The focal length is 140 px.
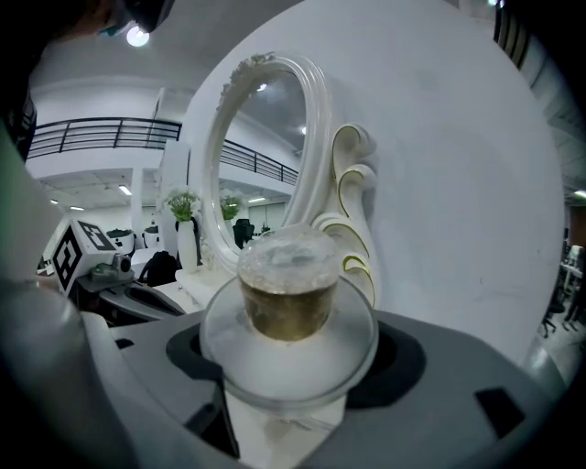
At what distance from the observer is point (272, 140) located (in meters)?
2.92

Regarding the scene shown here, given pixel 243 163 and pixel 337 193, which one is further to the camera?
pixel 243 163

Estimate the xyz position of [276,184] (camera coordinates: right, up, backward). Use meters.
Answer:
(-0.398, 1.313, -3.363)

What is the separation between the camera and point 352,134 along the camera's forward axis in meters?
0.15

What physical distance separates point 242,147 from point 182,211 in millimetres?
2823

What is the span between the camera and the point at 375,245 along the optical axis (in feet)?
0.64

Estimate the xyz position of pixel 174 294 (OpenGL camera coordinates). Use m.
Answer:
(-0.498, -0.245, -0.453)

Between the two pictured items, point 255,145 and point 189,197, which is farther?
point 255,145

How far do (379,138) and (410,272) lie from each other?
8.16 inches

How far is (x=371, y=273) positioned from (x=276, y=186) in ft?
11.40

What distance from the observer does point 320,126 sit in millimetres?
170

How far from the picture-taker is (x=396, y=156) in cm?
15.8

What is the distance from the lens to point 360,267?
0.17 m

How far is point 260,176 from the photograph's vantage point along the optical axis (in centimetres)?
300.7

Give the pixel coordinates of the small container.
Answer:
(288, 294)

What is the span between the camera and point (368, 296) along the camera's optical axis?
0.16 meters

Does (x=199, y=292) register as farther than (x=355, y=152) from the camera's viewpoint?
Yes

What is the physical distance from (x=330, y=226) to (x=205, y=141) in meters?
0.58
